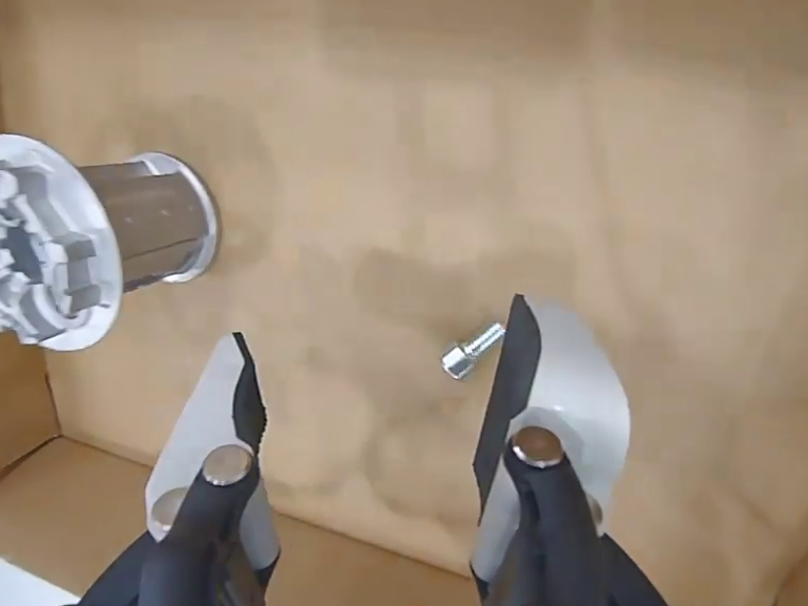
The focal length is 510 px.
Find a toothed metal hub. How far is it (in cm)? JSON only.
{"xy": [53, 241], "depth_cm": 11.7}
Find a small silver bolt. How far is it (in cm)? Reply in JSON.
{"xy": [471, 351], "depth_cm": 15.5}
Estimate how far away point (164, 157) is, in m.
0.167
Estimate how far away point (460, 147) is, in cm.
13.9
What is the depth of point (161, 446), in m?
0.227
